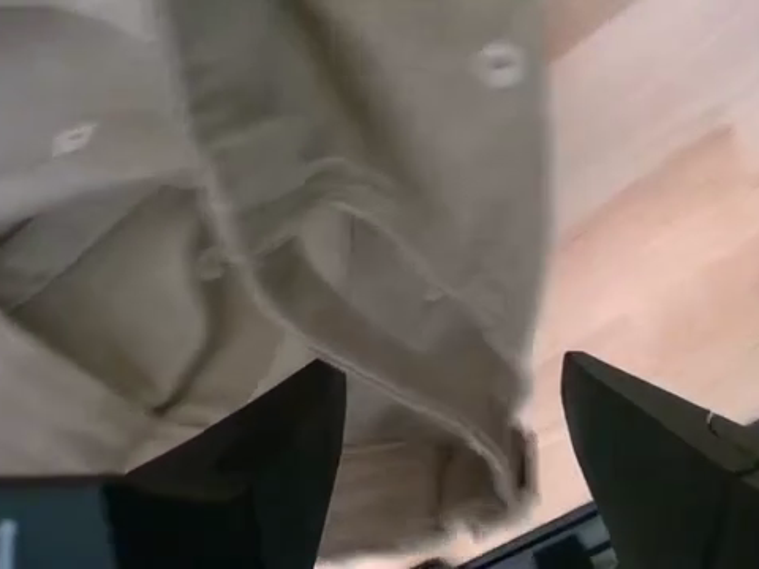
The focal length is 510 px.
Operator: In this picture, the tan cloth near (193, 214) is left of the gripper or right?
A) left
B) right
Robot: A) left
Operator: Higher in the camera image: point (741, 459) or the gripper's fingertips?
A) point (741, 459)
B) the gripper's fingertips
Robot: B) the gripper's fingertips
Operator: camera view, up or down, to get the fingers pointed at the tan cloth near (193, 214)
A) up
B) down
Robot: A) up
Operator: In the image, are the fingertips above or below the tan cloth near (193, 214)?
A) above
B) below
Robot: B) below
